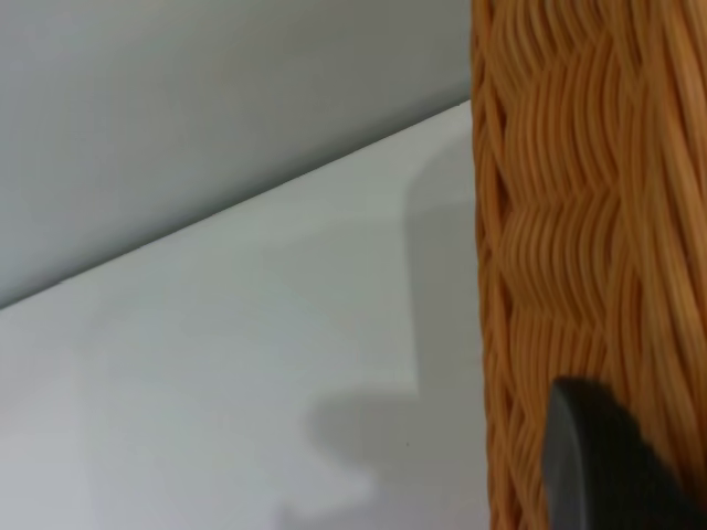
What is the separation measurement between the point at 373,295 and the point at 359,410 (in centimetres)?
6.4

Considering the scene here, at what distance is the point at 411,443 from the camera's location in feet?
1.142

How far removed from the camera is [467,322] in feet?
1.196

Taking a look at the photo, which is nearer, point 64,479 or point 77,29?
point 77,29

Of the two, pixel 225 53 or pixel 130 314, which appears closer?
pixel 225 53

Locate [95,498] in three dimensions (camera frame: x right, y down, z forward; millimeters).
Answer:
(-139, 118, 358)

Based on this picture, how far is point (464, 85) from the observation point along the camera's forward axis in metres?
0.421

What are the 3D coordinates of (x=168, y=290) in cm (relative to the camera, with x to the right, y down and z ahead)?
(-11.2, 1.0, 39.5)

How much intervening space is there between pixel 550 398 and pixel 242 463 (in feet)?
0.858

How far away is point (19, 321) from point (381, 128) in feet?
0.804

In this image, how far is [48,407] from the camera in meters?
0.379

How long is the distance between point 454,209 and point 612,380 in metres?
0.279

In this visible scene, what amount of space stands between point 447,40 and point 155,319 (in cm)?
22.9

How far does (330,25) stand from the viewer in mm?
336

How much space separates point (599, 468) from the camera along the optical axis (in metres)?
0.094

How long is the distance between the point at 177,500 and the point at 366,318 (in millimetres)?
136

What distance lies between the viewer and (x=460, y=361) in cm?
35.8

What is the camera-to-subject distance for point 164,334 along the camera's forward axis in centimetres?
38.6

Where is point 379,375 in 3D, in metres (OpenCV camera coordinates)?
(0.010, 0.055, 0.361)

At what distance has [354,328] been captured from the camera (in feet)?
1.218

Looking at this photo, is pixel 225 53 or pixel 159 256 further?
pixel 159 256
